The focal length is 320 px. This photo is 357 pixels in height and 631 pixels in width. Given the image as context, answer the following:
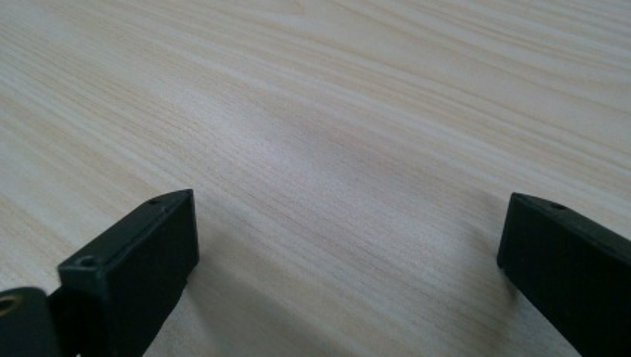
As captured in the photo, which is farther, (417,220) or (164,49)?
(164,49)

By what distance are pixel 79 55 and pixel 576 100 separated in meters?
0.208

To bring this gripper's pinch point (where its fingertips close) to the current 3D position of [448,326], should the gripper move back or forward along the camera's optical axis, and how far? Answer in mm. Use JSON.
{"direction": "back", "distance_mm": 20}

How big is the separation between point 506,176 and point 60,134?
165 millimetres

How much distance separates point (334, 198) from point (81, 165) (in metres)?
0.092

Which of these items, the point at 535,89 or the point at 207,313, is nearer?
the point at 207,313

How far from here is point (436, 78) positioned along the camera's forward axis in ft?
0.434

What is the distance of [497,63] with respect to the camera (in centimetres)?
13.6

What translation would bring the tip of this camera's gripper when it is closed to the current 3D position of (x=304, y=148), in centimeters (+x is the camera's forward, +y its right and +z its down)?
(0.6, -1.3, -1.8)

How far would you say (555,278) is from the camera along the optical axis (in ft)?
0.223

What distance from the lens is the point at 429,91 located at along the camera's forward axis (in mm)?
129

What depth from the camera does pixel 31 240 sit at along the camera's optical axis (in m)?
0.104

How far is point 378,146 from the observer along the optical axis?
118mm

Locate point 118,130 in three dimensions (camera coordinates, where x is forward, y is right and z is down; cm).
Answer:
(12.2, -7.5, -1.8)

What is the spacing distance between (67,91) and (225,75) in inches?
2.54

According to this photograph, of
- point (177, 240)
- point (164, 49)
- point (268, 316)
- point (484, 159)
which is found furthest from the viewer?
point (164, 49)

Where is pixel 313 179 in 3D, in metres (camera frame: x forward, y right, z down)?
(0.113, -0.001, 0.000)

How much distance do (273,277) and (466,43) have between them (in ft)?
0.416

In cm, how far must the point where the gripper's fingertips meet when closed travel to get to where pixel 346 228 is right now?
1.2

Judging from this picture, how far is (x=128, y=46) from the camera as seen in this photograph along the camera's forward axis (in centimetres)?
14.2

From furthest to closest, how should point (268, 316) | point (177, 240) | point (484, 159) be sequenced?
1. point (484, 159)
2. point (268, 316)
3. point (177, 240)

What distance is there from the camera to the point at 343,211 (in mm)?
107

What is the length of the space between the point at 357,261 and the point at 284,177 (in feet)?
0.122

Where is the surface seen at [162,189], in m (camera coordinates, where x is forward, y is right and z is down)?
(0.111, -0.052, 0.004)

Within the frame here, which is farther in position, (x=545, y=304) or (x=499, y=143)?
(x=499, y=143)

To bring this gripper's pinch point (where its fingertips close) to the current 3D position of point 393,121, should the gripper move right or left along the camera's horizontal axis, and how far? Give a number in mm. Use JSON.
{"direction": "right", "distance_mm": 21}

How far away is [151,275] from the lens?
6.2cm
